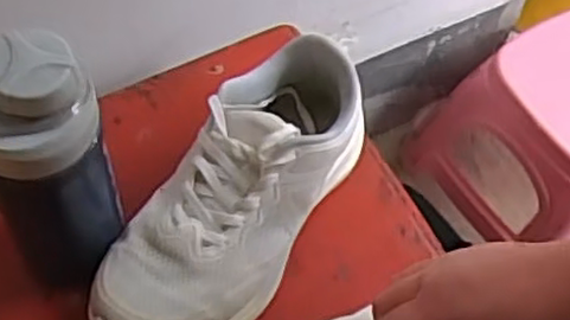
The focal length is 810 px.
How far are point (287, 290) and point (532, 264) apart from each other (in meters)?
0.198

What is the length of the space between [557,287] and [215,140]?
0.228 metres

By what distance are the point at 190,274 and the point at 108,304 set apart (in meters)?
0.053

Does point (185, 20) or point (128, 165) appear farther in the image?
point (185, 20)

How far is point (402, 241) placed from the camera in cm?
58.3

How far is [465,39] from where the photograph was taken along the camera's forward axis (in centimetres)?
102.7

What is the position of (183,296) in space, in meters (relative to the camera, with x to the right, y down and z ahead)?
(-0.063, 0.084, 0.498)

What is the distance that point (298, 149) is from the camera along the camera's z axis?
50.8 cm

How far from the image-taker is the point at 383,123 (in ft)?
3.706

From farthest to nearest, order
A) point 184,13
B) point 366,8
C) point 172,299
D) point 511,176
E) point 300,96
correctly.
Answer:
1. point 511,176
2. point 366,8
3. point 184,13
4. point 300,96
5. point 172,299

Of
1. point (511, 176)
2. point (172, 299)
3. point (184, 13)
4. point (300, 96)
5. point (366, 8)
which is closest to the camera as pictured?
point (172, 299)

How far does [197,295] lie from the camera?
0.500 meters

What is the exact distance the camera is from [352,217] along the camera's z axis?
59.4cm

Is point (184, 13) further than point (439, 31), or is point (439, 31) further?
point (439, 31)

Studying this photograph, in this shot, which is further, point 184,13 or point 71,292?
point 184,13

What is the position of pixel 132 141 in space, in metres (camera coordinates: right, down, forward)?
(-0.114, -0.014, 0.601)

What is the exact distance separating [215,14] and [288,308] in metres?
0.290

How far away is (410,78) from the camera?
3.489 feet

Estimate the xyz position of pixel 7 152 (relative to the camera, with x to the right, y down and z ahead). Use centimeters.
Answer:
(-13.2, -0.4, 38.3)

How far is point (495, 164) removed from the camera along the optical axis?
117.5cm

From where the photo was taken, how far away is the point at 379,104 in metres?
1.079

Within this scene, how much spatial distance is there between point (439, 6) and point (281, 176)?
1.630 ft

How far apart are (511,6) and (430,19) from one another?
0.131 meters
